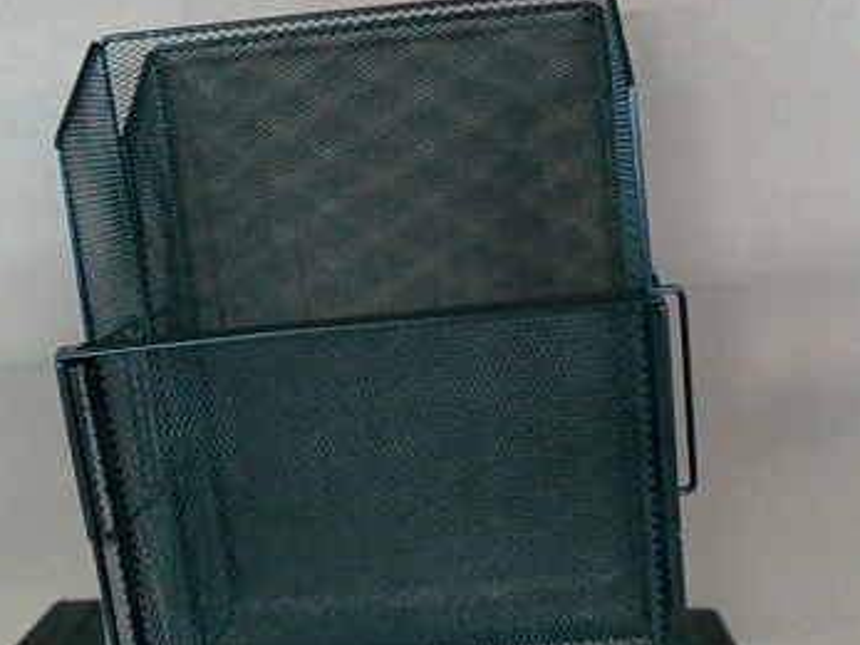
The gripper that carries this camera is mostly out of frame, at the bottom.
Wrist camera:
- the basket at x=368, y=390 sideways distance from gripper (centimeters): left: 3.7
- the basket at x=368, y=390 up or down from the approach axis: down
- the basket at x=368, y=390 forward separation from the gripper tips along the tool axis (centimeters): 37.6
